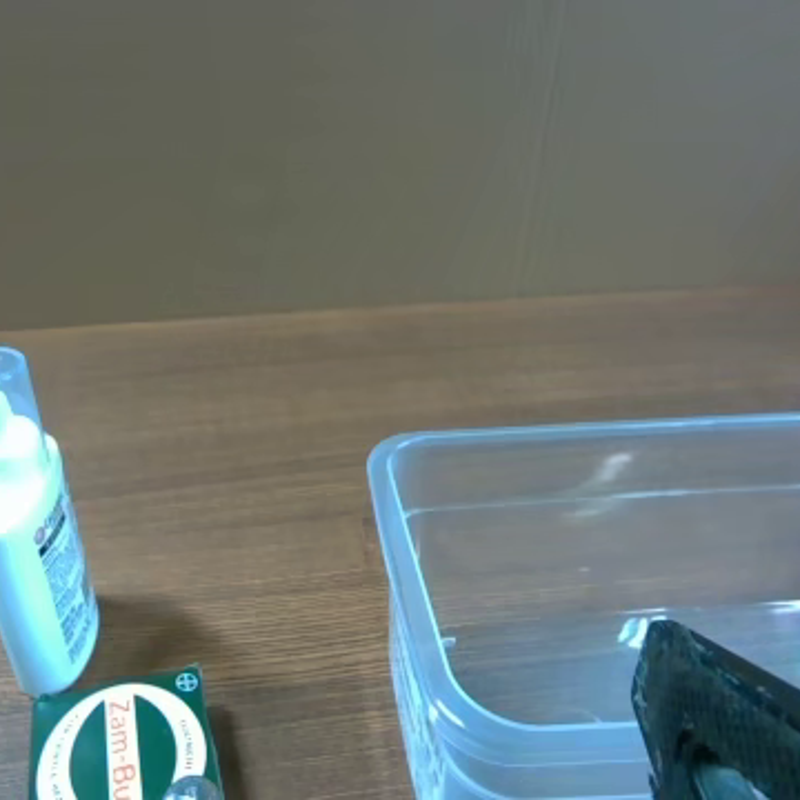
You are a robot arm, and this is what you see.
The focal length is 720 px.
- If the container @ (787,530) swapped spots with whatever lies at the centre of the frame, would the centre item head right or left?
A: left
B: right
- B
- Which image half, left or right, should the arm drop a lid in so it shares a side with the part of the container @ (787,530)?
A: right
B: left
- A
